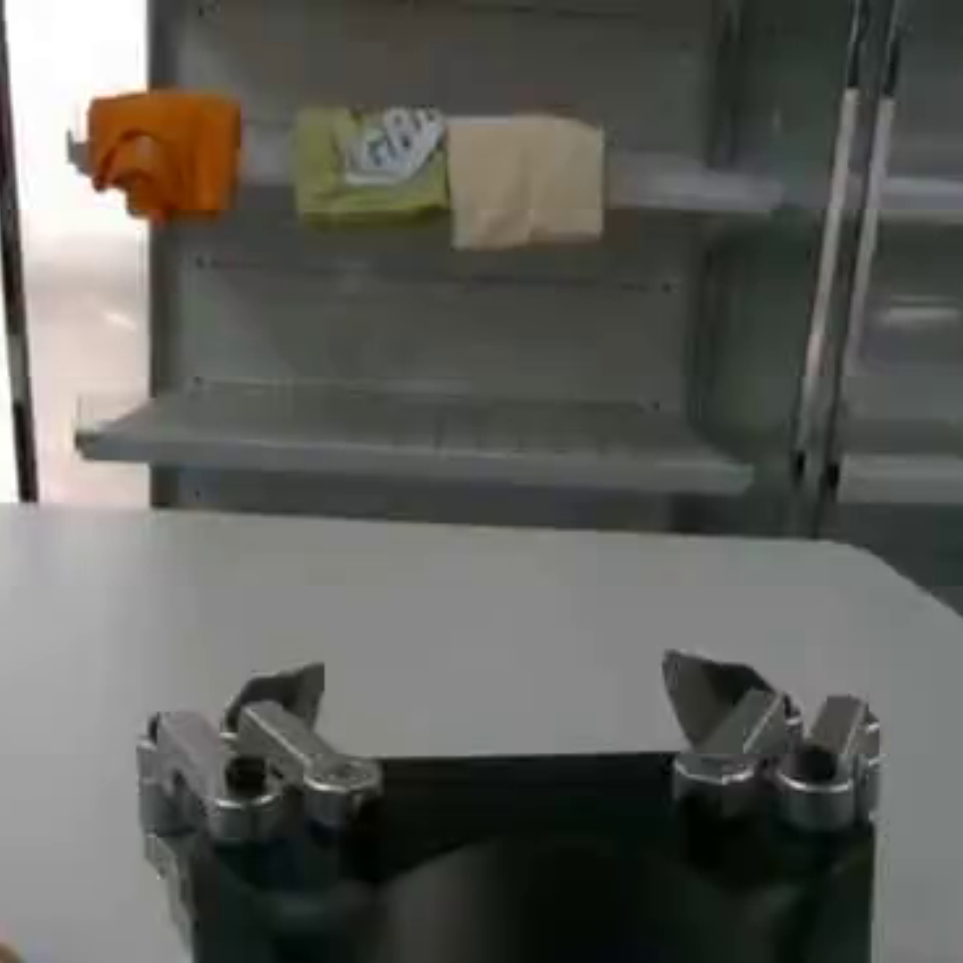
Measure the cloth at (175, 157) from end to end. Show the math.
Physical span ≈ 18.7 cm
Edges: (87, 157), (236, 157)
Span in pixels = 236 − 87 = 149 px
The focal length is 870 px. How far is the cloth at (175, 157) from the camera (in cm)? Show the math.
Distance = focal length × physical span / span in pixels = 870 × 18.7 / 149 = 109.2 cm
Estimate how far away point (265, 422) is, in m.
1.245
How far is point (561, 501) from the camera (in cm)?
148.8
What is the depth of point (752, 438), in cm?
121.4
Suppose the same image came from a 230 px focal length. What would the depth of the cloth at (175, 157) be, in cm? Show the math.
Distance = focal length × physical span / span in pixels = 230 × 18.7 / 149 = 28.9 cm
